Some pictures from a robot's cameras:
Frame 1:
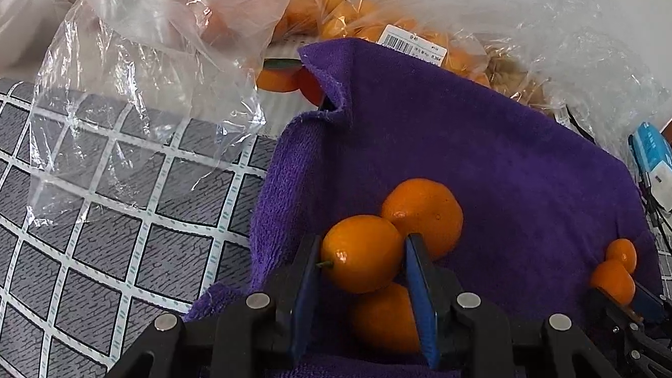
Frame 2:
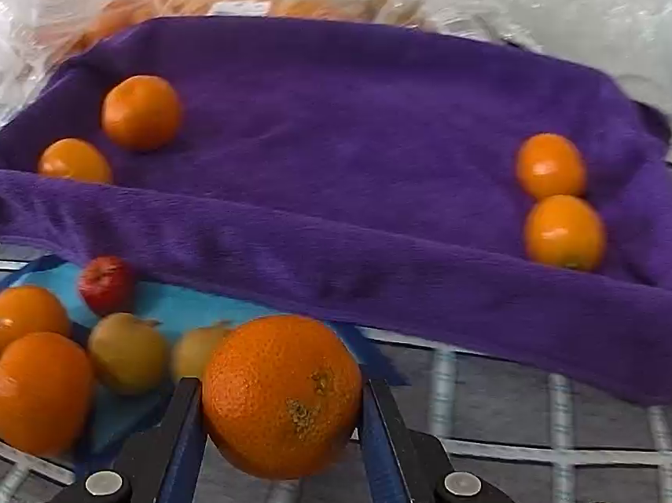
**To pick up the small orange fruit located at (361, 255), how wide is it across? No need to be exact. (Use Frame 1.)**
3cm

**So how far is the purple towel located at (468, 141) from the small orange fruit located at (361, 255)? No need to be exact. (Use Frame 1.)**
16cm

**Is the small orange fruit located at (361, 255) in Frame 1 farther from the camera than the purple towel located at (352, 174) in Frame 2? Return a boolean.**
false

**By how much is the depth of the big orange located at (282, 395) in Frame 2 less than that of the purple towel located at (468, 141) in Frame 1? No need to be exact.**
13cm

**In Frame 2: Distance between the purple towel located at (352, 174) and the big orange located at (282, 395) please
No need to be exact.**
15cm

